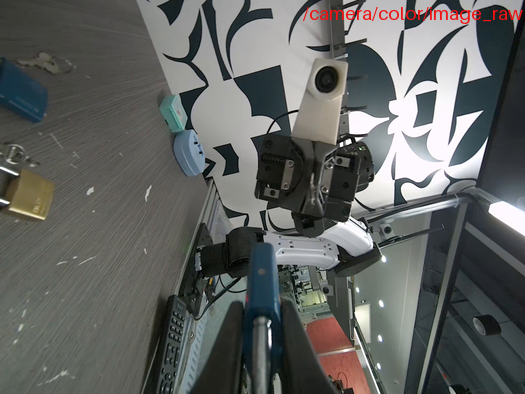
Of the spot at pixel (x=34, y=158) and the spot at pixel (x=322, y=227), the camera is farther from the spot at pixel (x=322, y=227).
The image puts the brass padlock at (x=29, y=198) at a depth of 0.179 meters.
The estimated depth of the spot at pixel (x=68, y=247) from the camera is 0.215 meters.
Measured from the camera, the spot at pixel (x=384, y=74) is 0.612 meters away.
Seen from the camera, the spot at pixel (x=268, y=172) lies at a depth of 0.232 meters.
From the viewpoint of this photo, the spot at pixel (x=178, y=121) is 0.485 meters away.
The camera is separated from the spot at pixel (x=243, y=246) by 0.440 meters.
